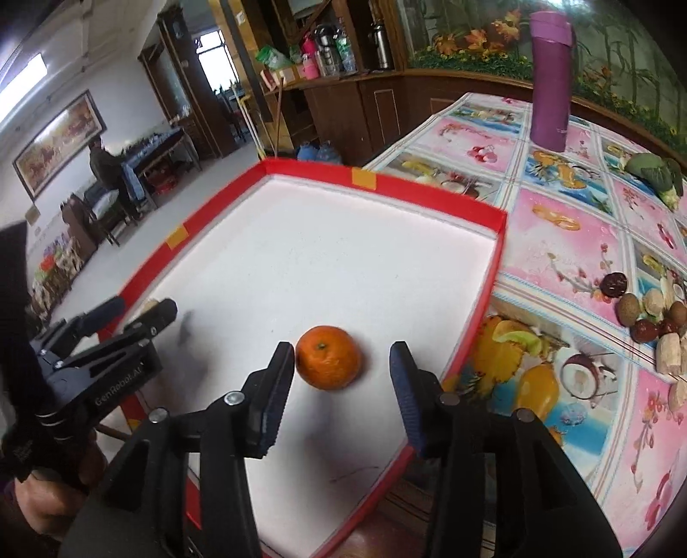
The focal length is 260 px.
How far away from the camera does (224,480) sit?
0.045 meters

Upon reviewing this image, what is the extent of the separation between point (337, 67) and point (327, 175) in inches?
61.02

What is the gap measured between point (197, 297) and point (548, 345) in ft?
0.848

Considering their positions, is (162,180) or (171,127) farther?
(171,127)

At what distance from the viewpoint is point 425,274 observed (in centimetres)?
17.0

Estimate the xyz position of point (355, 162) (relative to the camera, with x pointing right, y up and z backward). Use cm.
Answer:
(9.2, 75.1, -151.9)

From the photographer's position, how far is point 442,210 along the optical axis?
0.626 feet

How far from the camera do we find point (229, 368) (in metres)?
0.152

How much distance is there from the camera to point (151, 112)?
292.2cm

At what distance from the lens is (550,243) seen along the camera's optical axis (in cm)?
16.7

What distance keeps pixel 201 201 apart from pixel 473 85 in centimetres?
246.1

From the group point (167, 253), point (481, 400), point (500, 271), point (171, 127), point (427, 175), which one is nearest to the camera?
point (481, 400)

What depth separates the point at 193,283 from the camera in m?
0.207

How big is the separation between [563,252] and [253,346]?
0.247 meters

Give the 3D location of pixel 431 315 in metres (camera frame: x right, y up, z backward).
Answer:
(0.054, -0.019, -0.151)

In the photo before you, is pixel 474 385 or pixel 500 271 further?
pixel 500 271

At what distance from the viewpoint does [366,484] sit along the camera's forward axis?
0.102 m
